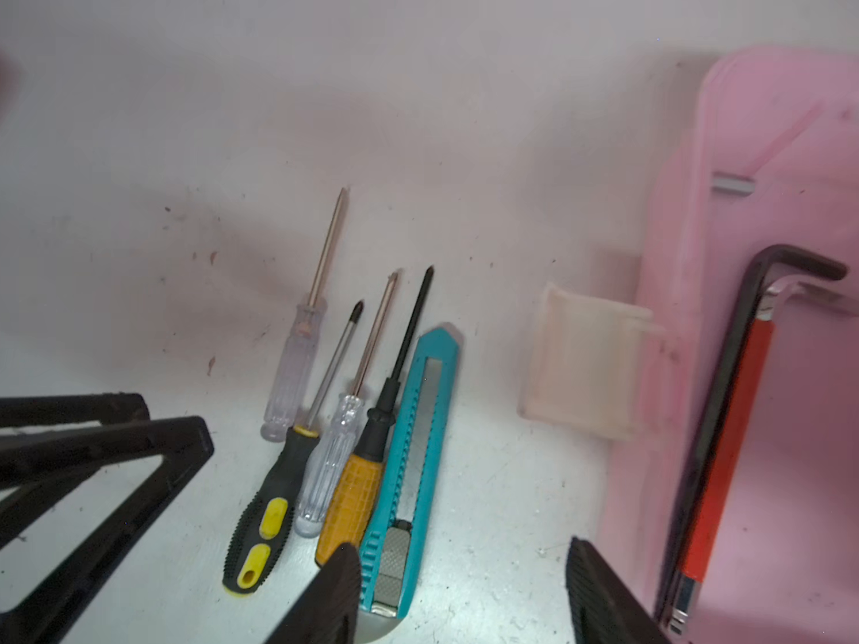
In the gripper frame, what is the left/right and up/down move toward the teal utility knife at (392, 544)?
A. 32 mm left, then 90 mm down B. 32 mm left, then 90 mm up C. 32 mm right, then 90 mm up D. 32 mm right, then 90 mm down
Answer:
A.
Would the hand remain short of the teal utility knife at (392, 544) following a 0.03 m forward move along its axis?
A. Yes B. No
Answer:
A.
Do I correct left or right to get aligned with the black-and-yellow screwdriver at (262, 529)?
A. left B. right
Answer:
A.
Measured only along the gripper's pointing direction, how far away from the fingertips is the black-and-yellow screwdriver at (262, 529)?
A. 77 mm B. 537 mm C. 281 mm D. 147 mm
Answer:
A.
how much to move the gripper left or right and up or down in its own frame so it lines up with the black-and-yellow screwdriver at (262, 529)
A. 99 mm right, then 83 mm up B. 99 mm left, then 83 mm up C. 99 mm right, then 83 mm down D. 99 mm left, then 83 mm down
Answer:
D.
